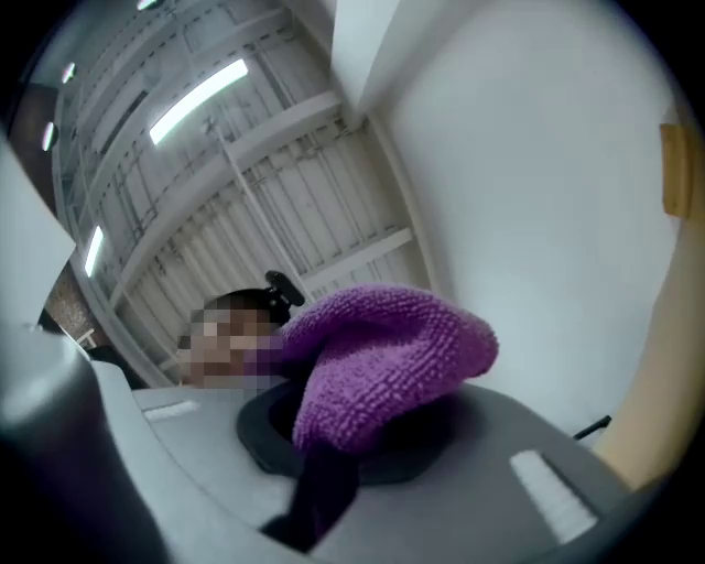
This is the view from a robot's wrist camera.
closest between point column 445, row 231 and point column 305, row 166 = Point column 445, row 231
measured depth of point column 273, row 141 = 4 ft
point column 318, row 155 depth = 5 ft
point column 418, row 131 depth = 3 ft
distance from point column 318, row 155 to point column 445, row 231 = 5 ft
